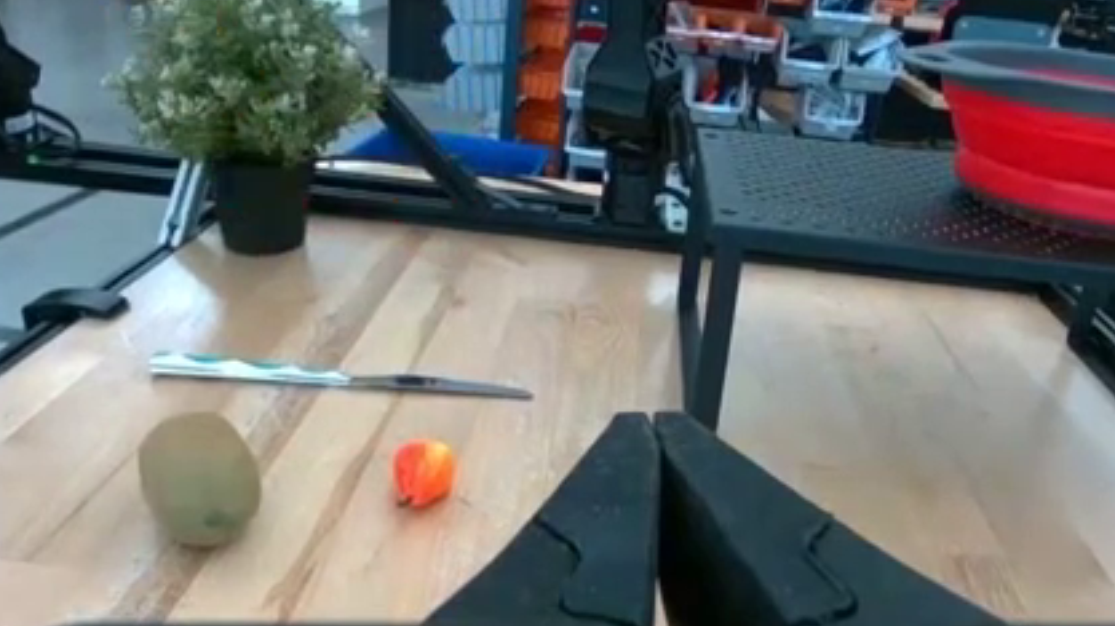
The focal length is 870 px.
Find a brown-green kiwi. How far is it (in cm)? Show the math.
Position in the image: (199, 472)
Opposite edges: (169, 418), (229, 538)
Apparent span = √((229 - 169)² + (538 - 418)²) = 134 px
True span ≈ 6.2 cm
Distance = focal length · true span / apparent span = 870 · 6.2 / 134 = 40.3 cm
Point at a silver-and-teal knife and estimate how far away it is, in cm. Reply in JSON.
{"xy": [169, 365], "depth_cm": 51.5}
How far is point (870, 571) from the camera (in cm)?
6.5
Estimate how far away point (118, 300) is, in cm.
58.2
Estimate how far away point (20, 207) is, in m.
2.983
